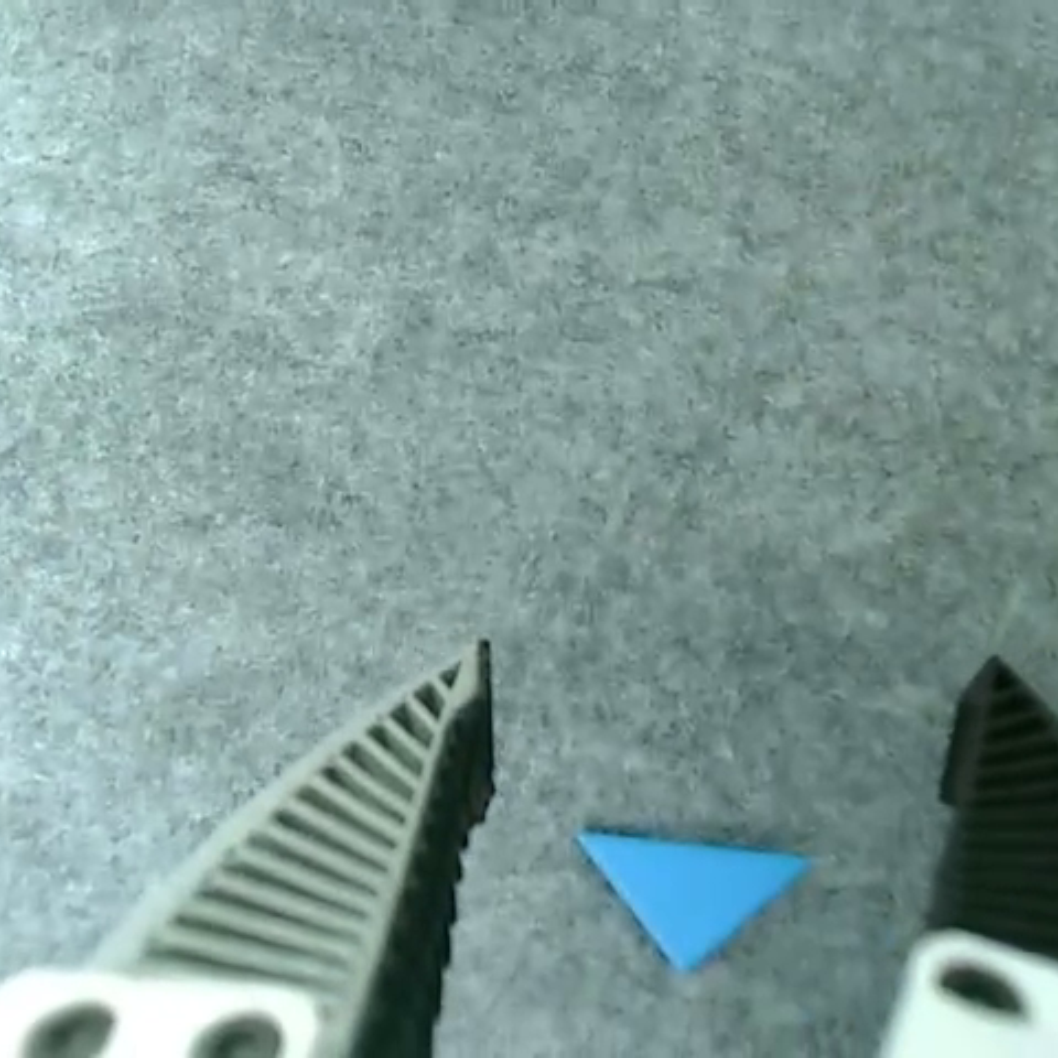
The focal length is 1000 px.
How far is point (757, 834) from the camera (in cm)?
19.0
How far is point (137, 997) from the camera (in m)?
0.072
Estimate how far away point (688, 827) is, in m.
0.188
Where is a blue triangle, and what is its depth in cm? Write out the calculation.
Position in the image: (693, 889)
Endpoints: (679, 968), (694, 844)
Span in pixels = sqrt((694 - 679)**2 + (968 - 844)**2) = 125 px
Actual span ~ 2.1 cm
Distance = focal length * actual span / span in pixels = 1000 * 2.1 / 125 = 16.8 cm
